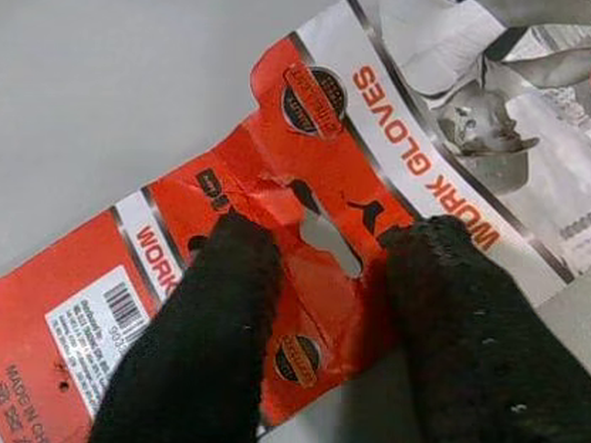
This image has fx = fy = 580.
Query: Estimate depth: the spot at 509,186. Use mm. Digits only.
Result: 103
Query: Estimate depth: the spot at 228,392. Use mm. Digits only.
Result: 65
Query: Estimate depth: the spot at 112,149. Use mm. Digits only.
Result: 127
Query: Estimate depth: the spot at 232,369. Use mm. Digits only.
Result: 67
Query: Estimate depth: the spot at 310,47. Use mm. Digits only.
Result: 115
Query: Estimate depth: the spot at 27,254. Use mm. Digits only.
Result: 121
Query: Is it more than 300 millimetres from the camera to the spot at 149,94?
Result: No.
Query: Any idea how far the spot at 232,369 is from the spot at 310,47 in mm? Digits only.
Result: 72
